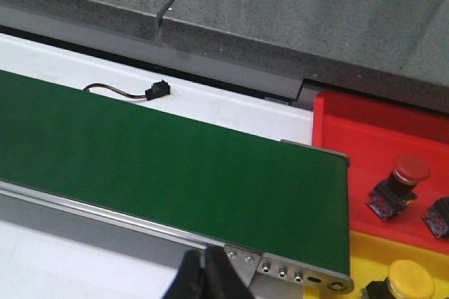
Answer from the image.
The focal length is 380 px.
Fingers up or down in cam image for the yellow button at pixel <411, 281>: down
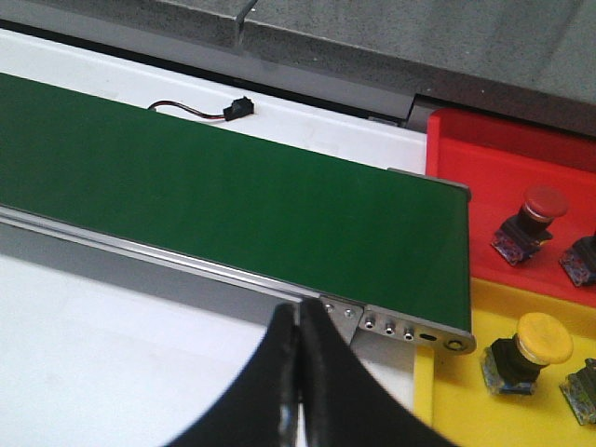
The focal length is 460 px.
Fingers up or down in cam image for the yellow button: down
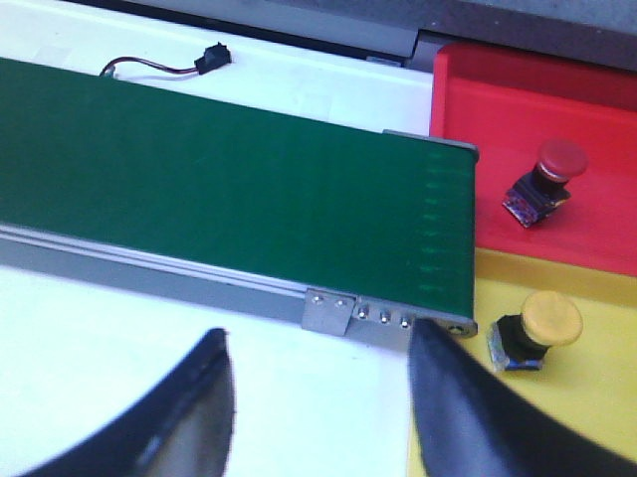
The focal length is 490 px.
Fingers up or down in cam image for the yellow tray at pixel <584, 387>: down
